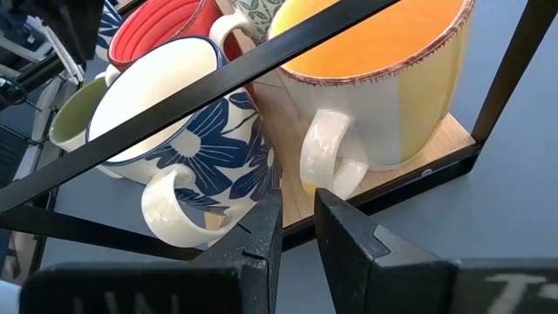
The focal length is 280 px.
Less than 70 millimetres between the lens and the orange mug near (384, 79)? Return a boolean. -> false
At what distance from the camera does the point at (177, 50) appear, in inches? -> about 6.8 inches
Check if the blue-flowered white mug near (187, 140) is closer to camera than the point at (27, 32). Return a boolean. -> true
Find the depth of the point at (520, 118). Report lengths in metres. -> about 0.224 metres
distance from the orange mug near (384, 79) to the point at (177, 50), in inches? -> about 4.8 inches
